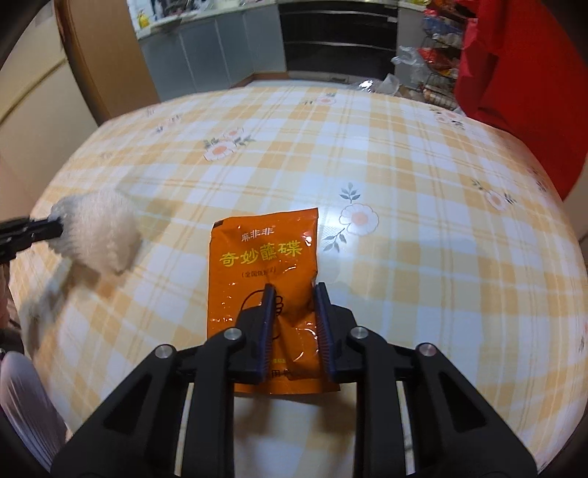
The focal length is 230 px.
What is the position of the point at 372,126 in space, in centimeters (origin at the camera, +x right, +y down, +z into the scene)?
(9.6, -13.5, 24.4)

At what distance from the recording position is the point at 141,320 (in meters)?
0.137

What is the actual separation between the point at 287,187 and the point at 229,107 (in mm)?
229

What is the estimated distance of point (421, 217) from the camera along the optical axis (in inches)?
6.48

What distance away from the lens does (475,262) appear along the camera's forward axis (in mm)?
136

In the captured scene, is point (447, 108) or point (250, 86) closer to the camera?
point (447, 108)

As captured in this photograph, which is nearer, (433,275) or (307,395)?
(307,395)

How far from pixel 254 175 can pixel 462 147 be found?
26.0cm

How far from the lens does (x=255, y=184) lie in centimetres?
20.1

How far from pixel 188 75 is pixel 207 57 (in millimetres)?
235

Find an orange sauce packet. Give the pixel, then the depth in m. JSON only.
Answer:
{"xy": [263, 253], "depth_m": 0.133}

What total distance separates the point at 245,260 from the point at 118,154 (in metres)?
0.372

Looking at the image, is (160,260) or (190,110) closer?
(160,260)

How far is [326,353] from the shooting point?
72 millimetres

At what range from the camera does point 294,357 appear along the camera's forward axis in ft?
0.341

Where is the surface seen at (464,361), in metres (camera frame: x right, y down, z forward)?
(0.111, 0.083, 0.099)

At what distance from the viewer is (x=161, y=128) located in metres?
0.321

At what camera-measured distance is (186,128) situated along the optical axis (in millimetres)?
297
